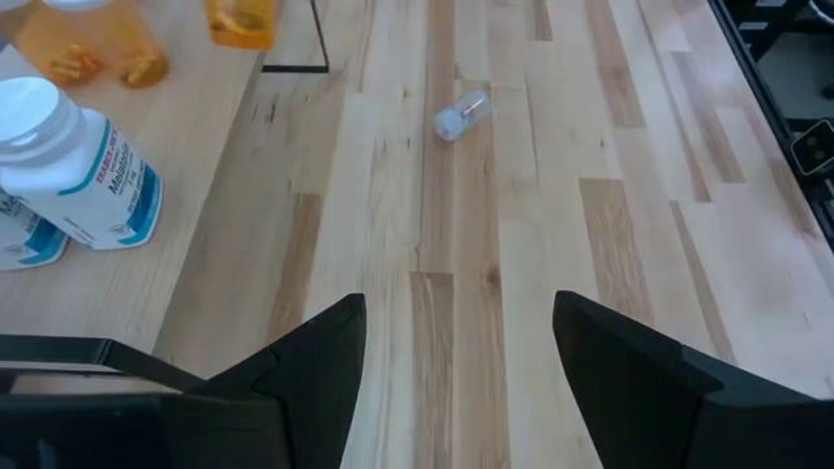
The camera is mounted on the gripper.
[request] Tell me how the hand must move, in its own frame, to be at the orange bottle @ column 33, row 26. Give it in centimeters. Round it. Reply in plain English.
[reply] 26 centimeters left, 9 centimeters up and 20 centimeters forward from the fingertips.
[request] how far up or down should you move the gripper, in its own frame, to line up on the small white bottle @ column 456, row 119? Give it in centimeters. Round it. Answer in a sentence.
[reply] Nudge it 2 centimeters up.
[request] Along the direction of approach, how far does the small white bottle @ column 456, row 119 lie ahead of the tips? Give it in centimeters. Round it. Tell me briefly.
[reply] Close to 38 centimeters.
